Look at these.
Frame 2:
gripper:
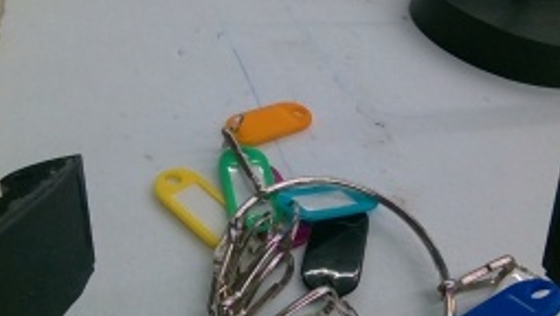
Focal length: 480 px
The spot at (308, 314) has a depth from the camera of 16.3 centimetres.
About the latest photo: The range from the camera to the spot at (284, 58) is 28.8 centimetres.
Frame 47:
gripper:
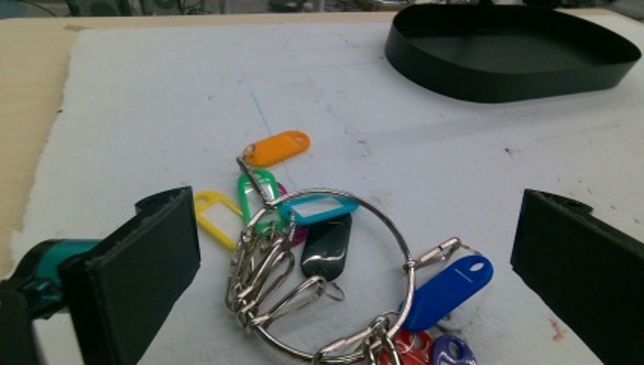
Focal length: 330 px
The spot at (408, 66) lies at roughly 30.4 centimetres from the camera.
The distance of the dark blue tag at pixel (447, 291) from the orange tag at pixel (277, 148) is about 12.9 centimetres.
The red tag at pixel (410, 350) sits 13.7 centimetres from the camera.
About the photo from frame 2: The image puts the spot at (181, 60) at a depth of 26.8 centimetres.
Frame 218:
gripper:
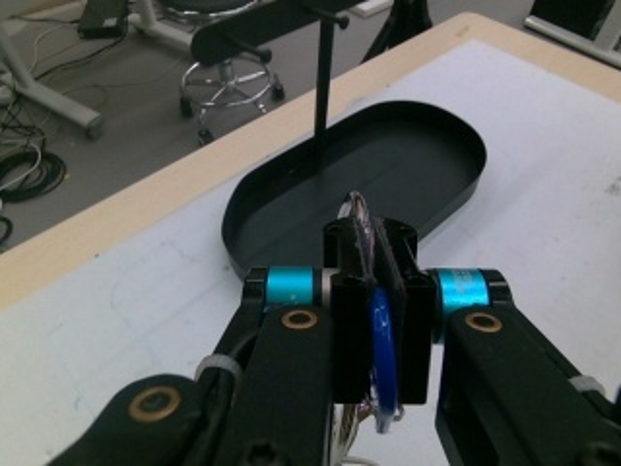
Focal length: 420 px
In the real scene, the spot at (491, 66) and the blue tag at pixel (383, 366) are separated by 61.3 centimetres, point to point.
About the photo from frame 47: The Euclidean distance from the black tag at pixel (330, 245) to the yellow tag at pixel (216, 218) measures 6.1 centimetres.
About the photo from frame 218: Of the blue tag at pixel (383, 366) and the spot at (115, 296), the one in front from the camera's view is the blue tag at pixel (383, 366).
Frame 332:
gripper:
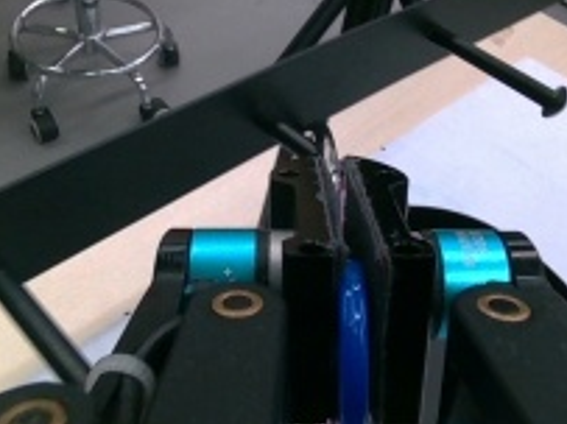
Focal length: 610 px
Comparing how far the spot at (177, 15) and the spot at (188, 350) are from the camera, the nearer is the spot at (188, 350).
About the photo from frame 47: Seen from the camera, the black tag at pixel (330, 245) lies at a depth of 16.6 centimetres.
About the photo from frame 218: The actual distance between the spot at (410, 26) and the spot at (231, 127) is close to 70.6 centimetres.
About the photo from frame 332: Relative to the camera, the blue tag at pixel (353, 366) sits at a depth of 8.2 centimetres.
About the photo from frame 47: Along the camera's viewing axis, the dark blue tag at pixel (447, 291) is 14.4 centimetres out.
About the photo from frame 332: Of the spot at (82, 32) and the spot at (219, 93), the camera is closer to the spot at (219, 93).
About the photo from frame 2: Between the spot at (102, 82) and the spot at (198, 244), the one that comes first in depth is the spot at (198, 244).
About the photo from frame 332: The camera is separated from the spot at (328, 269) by 8.5 centimetres.
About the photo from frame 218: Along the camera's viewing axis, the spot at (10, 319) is 35.2 centimetres out.
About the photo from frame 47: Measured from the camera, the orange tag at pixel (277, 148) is 21.3 centimetres away.
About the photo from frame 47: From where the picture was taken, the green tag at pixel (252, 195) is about 18.3 centimetres away.
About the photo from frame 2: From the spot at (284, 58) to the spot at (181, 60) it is 6.2 centimetres.
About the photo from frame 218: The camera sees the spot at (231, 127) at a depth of 150.0 centimetres.
